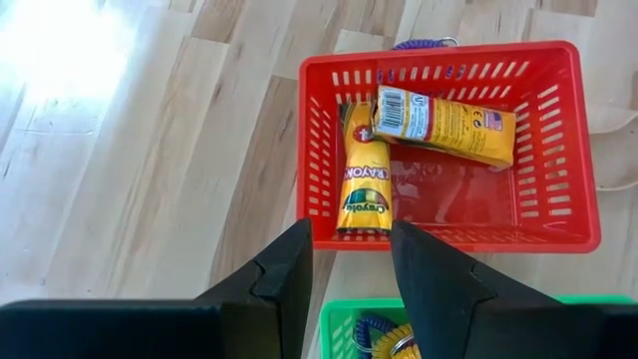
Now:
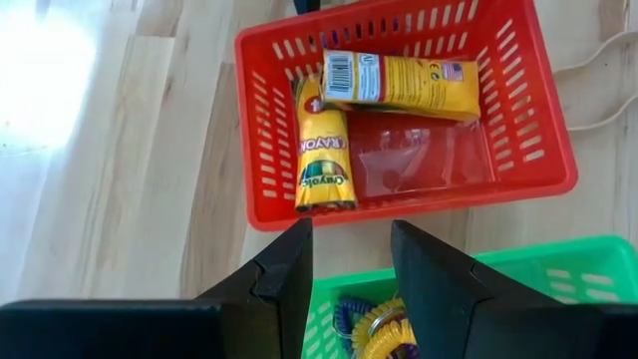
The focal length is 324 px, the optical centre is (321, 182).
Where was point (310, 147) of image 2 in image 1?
[357, 174]
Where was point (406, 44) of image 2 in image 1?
[453, 88]
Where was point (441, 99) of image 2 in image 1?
[480, 145]
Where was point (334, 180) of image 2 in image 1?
[376, 209]
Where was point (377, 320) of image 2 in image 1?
[400, 342]
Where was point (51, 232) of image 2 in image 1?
[89, 214]
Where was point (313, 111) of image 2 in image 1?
[361, 139]
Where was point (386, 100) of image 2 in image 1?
[431, 140]
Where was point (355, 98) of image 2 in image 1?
[403, 134]
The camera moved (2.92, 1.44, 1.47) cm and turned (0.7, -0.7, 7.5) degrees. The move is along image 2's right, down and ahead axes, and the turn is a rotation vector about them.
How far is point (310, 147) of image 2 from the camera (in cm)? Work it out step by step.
In image 1: (357, 174)
Lens distortion: small
Without the rotation = (357, 174) rotated by (-0.7, 0.7, -7.5) degrees = (360, 173)
Parallax in x = 360 - 310 = 50 px
Pixels from centre = 360 - 321 = 39 px
Depth = (focal length * move right - pixels from centre * move ahead) / parallax = (324 * 2.92 - 39 * 1.47) / 50 = (946.08 - 57.33) / 50 = 888.75 / 50 = 17.8 cm
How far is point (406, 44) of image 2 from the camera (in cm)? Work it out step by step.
In image 1: (453, 88)
Lens distortion: small
Without the rotation = (453, 88) rotated by (-0.7, 0.7, -7.5) degrees = (444, 75)
Parallax in x = 444 - 406 = 38 px
Pixels from centre = 444 - 321 = 123 px
Depth = (focal length * move right - pixels from centre * move ahead) / parallax = (324 * 2.92 - 123 * 1.47) / 38 = (946.08 - 180.81) / 38 = 765.27 / 38 = 20.1 cm
